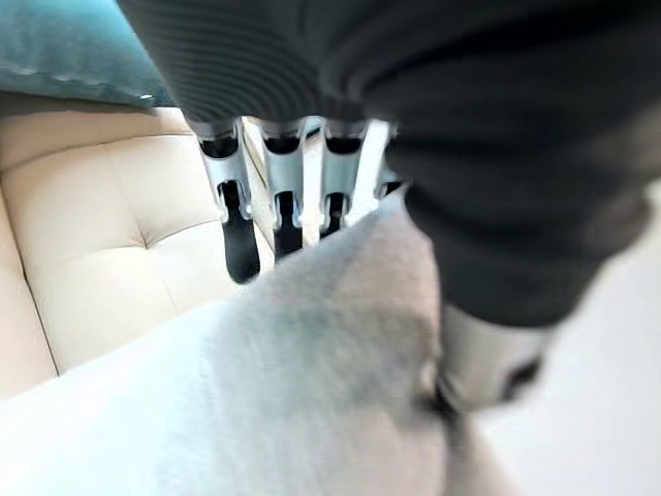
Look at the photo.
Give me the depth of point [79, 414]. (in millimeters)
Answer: 64 millimeters.
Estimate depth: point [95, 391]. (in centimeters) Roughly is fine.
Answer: 7 centimeters.
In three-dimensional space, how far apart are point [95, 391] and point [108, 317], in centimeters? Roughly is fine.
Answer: 44 centimeters.
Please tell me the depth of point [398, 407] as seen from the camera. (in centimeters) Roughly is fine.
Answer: 9 centimeters.
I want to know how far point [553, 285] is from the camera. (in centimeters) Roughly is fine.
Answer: 6 centimeters.
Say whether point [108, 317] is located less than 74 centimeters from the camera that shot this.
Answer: Yes.
